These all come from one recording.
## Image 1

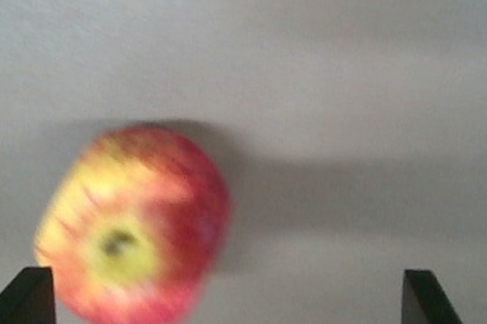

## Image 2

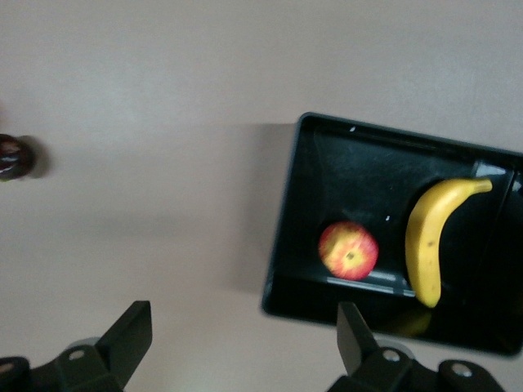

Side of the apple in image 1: left.
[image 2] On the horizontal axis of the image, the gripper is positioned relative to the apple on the left.
